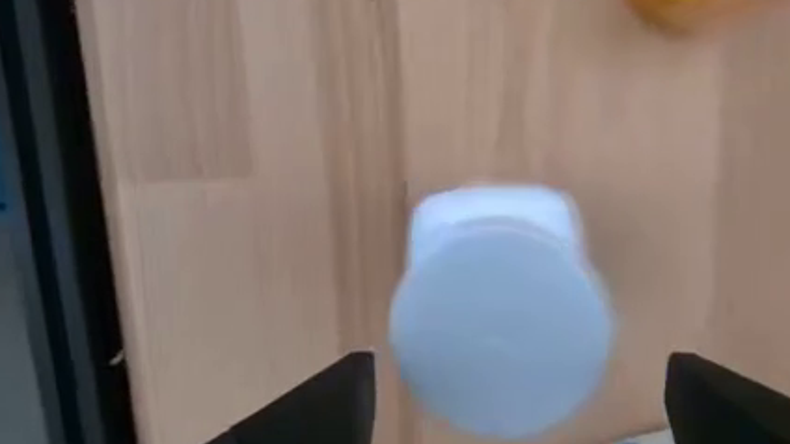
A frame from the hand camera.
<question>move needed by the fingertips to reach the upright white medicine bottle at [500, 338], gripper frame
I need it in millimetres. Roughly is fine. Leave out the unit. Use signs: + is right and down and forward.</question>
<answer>[-5, -9, -1]</answer>
